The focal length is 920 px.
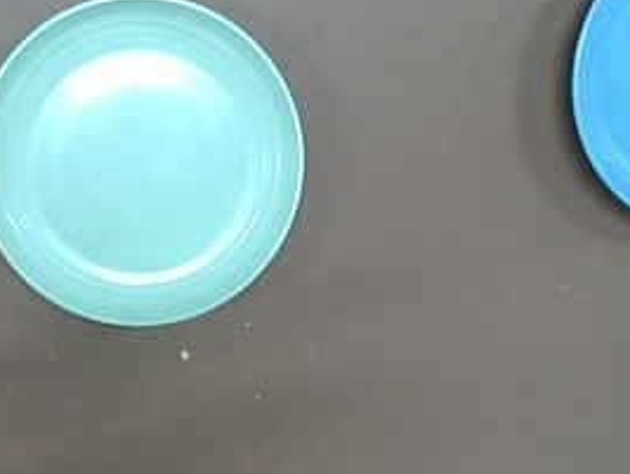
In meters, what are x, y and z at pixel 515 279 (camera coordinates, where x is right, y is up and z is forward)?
(0.131, -0.030, 0.638)

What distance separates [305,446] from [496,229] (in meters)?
0.192

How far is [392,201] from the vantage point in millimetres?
611

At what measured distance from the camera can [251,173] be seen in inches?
22.63

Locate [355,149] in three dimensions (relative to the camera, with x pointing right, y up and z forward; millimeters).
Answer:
(23, 55, 601)

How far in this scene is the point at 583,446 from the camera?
667 millimetres

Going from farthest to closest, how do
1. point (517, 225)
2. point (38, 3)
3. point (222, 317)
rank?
point (517, 225)
point (222, 317)
point (38, 3)

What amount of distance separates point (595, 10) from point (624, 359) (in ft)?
0.769

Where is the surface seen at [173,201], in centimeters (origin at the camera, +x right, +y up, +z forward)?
(-8.9, 2.2, 56.9)

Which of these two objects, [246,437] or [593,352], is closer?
[246,437]

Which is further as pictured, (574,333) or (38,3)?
(574,333)

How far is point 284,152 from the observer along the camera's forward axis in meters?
0.571

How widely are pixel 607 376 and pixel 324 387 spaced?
0.653 ft

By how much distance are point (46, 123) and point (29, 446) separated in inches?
8.30

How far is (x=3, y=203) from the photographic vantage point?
1.753ft

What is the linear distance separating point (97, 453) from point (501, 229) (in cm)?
30.5

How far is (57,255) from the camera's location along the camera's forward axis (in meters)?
0.552

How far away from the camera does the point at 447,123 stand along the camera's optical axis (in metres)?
0.613

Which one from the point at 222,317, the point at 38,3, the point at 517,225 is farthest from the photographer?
the point at 517,225

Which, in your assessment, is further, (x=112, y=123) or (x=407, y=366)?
(x=407, y=366)

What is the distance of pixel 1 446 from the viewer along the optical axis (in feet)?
1.871

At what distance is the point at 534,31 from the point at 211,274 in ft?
0.839

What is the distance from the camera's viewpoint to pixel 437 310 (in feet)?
2.062
